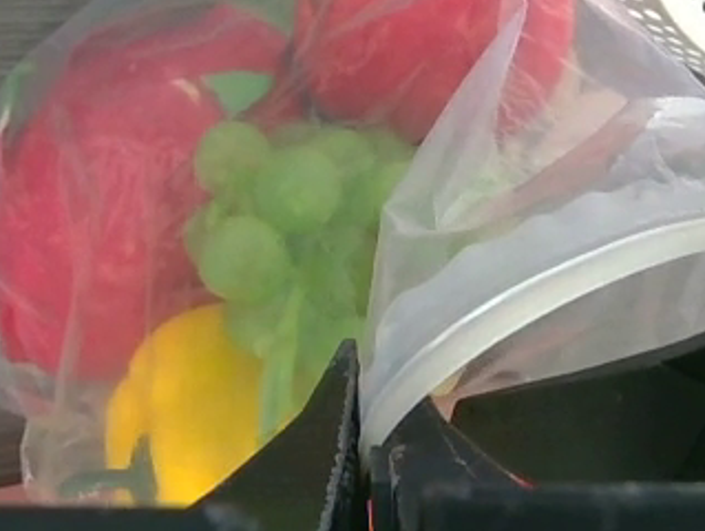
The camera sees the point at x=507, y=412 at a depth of 23 cm.
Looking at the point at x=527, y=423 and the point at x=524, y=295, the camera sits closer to the point at x=524, y=295.
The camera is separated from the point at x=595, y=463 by 22 cm.
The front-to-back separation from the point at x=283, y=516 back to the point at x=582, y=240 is 5 cm.
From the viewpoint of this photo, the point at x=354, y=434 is 11 cm away.
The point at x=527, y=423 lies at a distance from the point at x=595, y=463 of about 2 cm.
